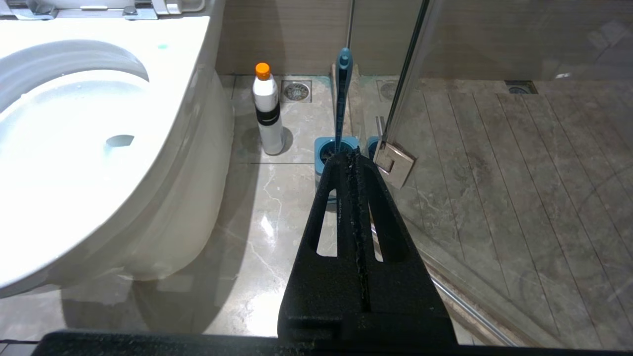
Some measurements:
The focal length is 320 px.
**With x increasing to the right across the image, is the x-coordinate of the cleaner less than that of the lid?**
no

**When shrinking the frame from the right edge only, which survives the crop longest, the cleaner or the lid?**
the lid

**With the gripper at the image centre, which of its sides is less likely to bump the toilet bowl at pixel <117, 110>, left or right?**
right

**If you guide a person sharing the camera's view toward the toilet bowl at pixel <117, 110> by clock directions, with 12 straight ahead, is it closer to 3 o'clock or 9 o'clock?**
9 o'clock

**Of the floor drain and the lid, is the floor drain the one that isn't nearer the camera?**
yes

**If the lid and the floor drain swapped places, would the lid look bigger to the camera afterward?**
no

